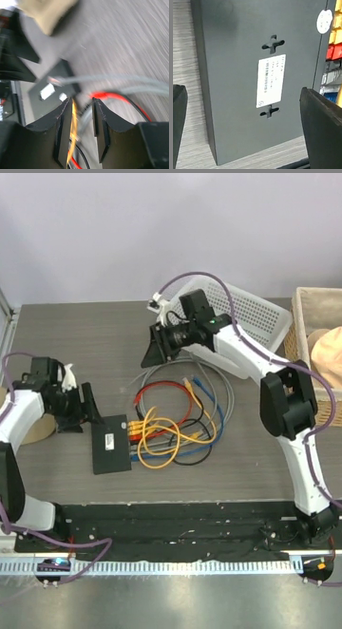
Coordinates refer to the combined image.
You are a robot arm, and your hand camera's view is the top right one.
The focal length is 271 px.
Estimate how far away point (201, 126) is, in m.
0.23
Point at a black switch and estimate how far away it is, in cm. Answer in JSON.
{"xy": [262, 56], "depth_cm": 18.9}
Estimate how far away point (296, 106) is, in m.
0.23
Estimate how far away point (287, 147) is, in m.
0.31
